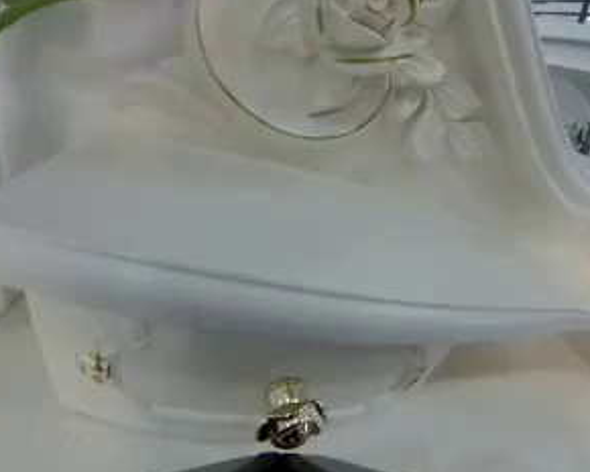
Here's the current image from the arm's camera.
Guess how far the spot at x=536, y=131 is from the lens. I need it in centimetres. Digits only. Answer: 19.9
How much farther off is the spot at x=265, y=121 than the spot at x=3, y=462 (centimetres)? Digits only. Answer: 10.2
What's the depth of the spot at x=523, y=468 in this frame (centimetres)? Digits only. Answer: 13.1
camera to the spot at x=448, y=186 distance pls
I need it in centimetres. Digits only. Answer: 22.0
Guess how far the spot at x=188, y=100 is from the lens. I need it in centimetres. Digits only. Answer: 15.4
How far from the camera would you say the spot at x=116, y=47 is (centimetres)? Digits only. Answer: 14.0
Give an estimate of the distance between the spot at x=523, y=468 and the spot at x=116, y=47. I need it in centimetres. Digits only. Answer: 33.3
